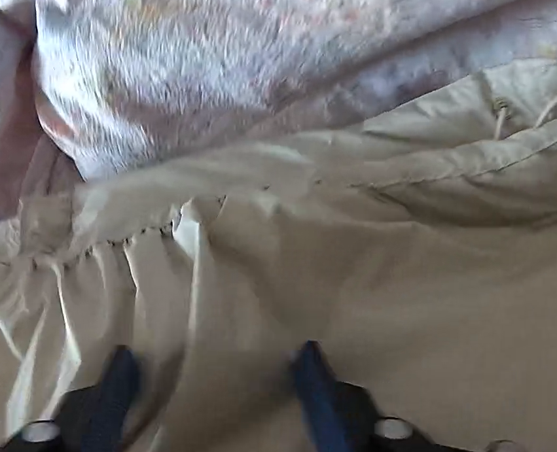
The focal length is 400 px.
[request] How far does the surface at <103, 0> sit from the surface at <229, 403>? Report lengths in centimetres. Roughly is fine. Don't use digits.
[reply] Twenty-three centimetres.
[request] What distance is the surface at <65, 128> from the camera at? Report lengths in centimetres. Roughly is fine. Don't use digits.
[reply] Twenty-five centimetres.
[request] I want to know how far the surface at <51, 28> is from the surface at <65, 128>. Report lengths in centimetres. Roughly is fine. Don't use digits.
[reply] Seven centimetres.
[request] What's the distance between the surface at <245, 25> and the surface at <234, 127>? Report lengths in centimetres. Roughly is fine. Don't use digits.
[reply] Seven centimetres.
